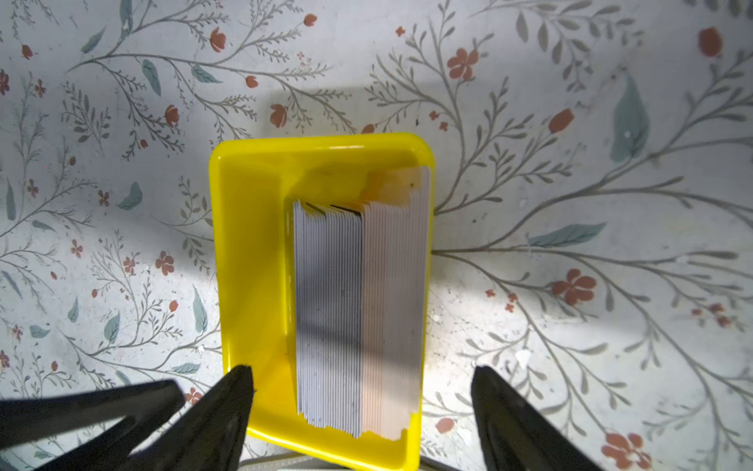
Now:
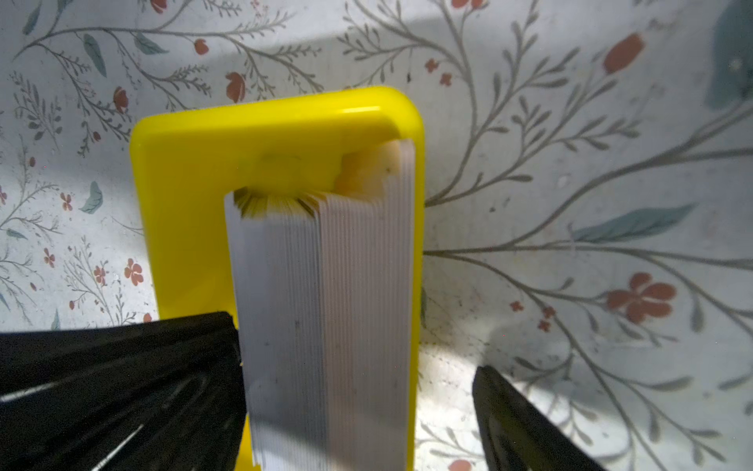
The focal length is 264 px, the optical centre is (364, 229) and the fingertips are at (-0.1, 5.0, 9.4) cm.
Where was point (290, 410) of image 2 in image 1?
[328, 360]
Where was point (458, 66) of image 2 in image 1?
[453, 118]
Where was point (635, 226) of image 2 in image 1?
[570, 236]
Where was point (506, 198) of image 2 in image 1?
[484, 212]
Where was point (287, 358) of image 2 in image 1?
[330, 320]
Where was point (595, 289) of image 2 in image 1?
[544, 280]
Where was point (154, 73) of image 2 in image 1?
[206, 98]
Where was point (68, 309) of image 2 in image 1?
[90, 297]
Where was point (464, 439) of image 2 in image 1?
[449, 400]
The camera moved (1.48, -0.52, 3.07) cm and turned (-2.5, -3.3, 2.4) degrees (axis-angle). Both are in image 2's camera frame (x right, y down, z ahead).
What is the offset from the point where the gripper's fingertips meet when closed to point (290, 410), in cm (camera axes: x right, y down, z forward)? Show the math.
Match in image 1: (328, 360)
Lens distortion: small
Without the rotation = (328, 360) rotated by (2.5, 3.3, -2.4) degrees = (349, 346)
Shift in y = 346 - 410 = -64 px
Pixels from centre = 346 - 229 = 117 px
Depth = (focal length * move down - pixels from centre * move ahead) / shift = (264 * (-0.52) - 117 * 3.07) / (-64) = (-137.28 - 359.19) / (-64) = -496.47 / (-64) = 7.8 cm
Right of the camera ~ -2.1 cm
Down from the camera ~ 5.0 cm
From the fingertips = (right, down, depth) - fingertips = (-2.1, 5.0, 7.8) - (-0.1, 5.0, 9.4) = (-2.0, 0.0, -1.6) cm
Would the fingertips close on that exact spot? maybe
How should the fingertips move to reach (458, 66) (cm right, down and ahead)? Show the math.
Match in image 1: (453, 118)
Lens distortion: small
Without the rotation = (453, 118) rotated by (2.5, 3.3, -2.4) degrees = (467, 97)
Shift in y = 97 - 66 = 31 px
Pixels from centre = 97 - 229 = -132 px
Depth = (focal length * move down - pixels from centre * move ahead) / shift = (264 * (-0.52) - (-132) * 3.07) / 31 = (-137.28 - (-405.24)) / 31 = 267.96 / 31 = 8.6 cm
Right of the camera ~ 3.1 cm
Down from the camera ~ -5.0 cm
From the fingertips = (right, down, depth) - fingertips = (3.1, -5.0, 8.6) - (-0.1, 5.0, 9.4) = (3.2, -10.0, -0.8) cm
Would the fingertips close on that exact spot? no
